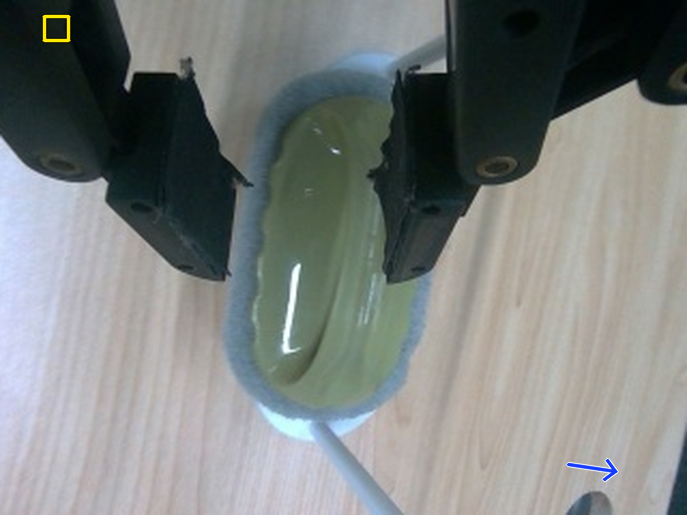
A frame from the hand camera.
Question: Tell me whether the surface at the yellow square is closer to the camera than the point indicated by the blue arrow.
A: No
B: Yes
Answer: B

